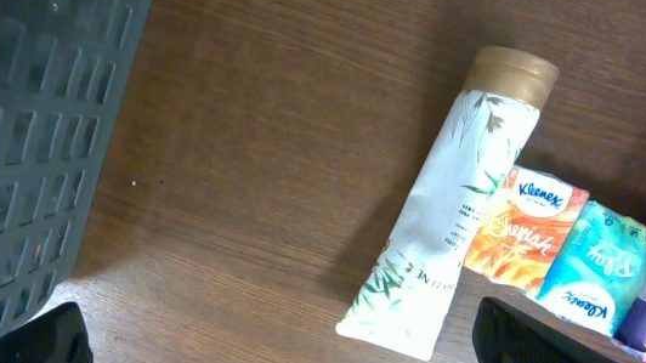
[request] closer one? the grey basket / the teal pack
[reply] The grey basket.
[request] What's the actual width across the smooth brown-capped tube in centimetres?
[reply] 2.7 cm.
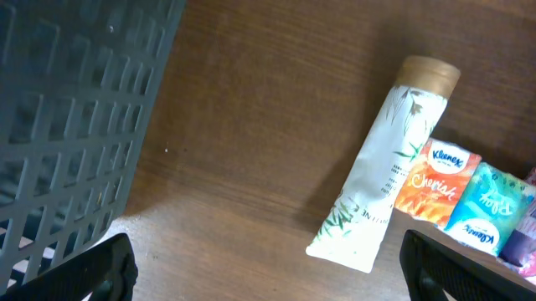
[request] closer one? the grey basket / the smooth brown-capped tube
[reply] The grey basket.
